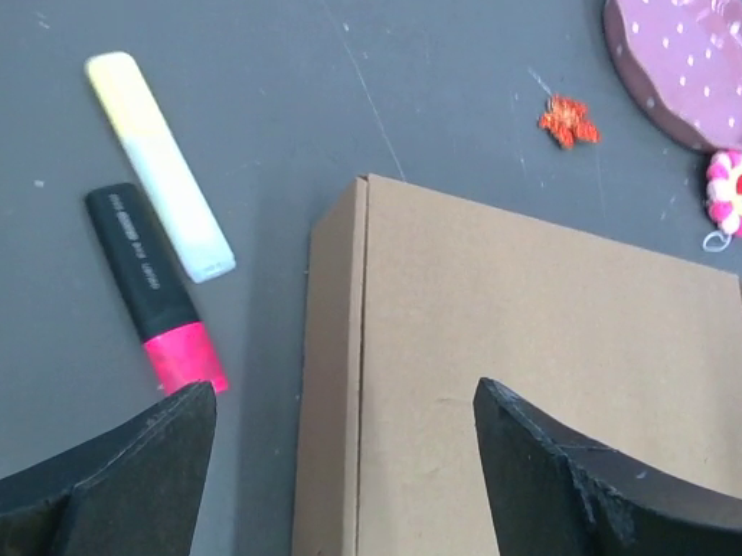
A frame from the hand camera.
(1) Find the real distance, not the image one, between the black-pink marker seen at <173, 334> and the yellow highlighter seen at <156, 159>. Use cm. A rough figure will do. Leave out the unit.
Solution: 8
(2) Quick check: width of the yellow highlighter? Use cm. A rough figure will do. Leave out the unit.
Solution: 2
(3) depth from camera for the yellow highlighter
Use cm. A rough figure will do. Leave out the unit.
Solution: 26
